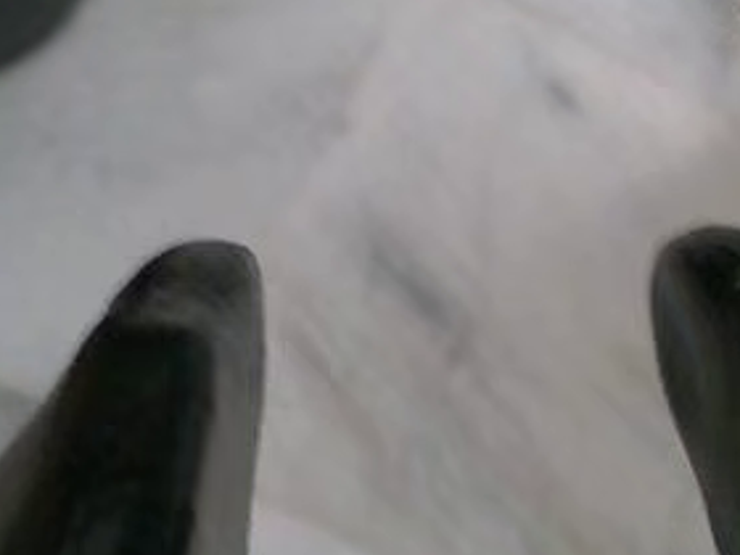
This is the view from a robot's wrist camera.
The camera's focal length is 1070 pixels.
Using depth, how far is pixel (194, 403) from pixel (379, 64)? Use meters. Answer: 0.684
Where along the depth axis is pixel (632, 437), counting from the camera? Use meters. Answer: 0.703
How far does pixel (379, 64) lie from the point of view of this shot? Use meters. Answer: 0.733
